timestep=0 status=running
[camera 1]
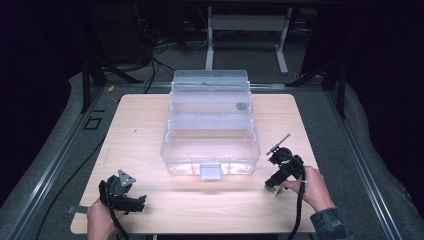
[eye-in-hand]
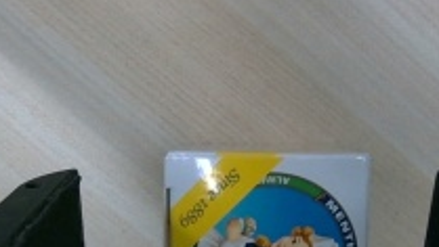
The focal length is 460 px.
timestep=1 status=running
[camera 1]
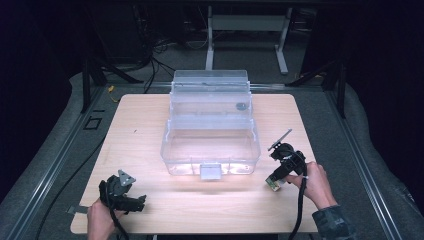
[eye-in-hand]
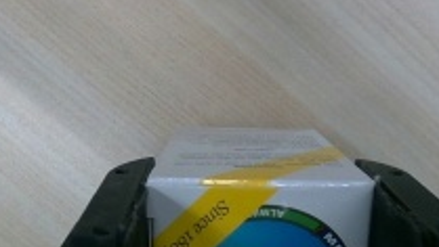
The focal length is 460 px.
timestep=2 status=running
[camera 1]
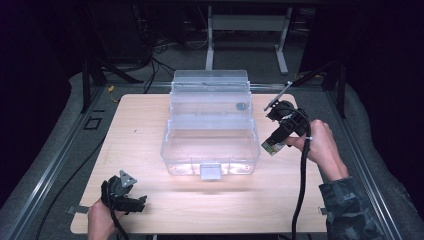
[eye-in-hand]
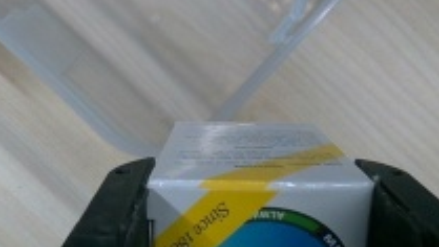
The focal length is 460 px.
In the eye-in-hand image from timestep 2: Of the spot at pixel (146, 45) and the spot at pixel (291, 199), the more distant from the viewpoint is the spot at pixel (146, 45).
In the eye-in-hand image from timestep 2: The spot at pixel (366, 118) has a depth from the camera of 32 cm.
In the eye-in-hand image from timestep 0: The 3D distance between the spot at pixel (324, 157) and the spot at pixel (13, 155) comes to 12 cm.
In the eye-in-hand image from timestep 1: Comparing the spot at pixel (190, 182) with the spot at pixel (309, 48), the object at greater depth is the spot at pixel (309, 48).
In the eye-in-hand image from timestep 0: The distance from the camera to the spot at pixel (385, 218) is 16 cm.
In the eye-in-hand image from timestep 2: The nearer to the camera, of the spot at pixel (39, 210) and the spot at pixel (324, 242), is the spot at pixel (324, 242).
